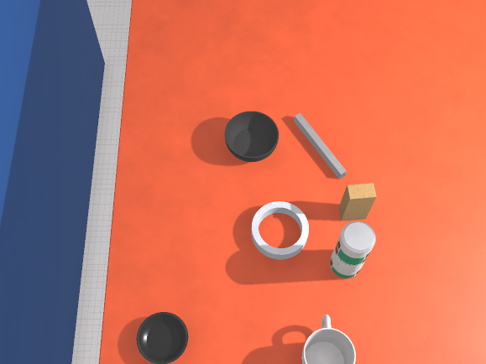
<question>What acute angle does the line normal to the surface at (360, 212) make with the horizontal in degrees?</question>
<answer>0</answer>
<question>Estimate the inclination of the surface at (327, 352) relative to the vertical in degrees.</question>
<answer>90</answer>
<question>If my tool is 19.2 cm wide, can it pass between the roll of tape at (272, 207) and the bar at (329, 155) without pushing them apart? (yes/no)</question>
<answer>no</answer>
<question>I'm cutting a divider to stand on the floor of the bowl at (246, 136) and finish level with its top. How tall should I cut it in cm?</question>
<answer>3.7</answer>
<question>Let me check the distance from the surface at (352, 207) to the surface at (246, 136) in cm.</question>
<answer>25.1</answer>
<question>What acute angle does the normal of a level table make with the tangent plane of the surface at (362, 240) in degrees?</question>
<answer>90</answer>
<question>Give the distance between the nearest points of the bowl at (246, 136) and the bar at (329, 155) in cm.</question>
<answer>5.2</answer>
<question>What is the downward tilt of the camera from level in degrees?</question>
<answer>64</answer>
